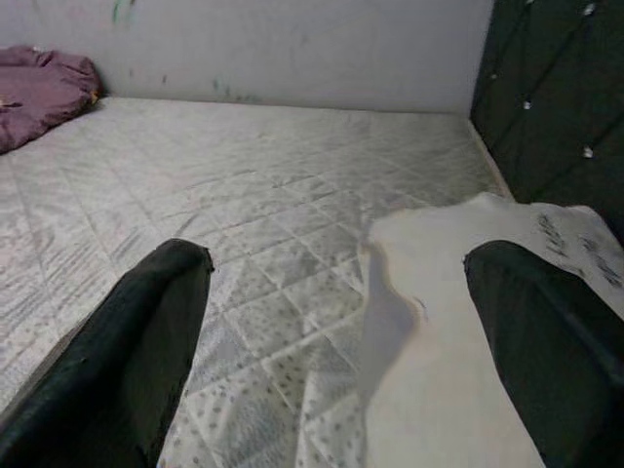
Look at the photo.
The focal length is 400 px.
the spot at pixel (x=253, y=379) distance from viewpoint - 480 millimeters
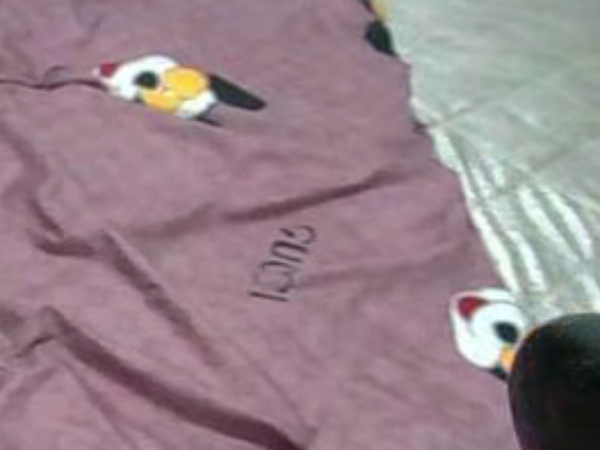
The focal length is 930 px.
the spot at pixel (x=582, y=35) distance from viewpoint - 1199 millimeters
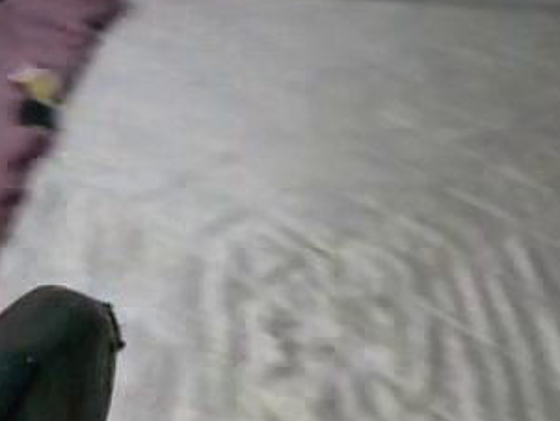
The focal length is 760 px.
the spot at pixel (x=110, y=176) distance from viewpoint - 842 millimeters
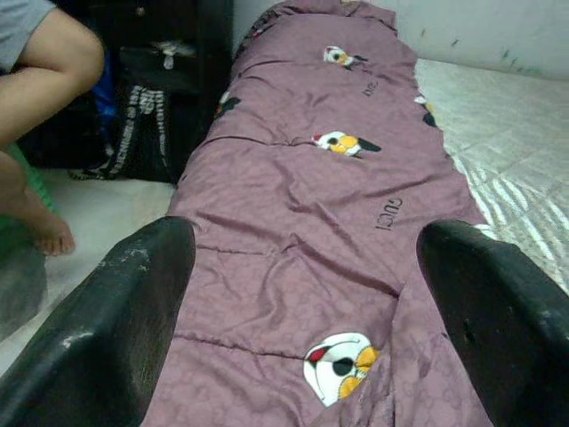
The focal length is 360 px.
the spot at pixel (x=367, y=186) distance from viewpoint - 617 millimeters
